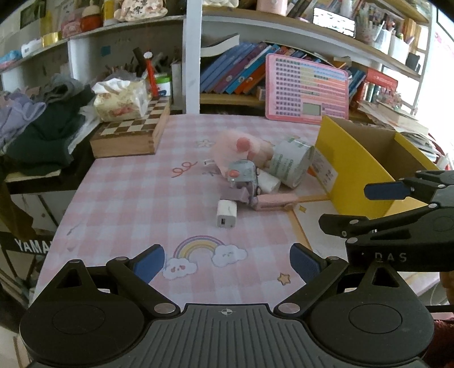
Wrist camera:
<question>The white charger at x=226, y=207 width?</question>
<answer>Something like 2.5 cm.</answer>
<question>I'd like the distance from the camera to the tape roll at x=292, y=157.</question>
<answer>Looks like 31.5 cm.</answer>
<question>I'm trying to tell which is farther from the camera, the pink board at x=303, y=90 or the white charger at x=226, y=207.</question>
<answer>the pink board</answer>
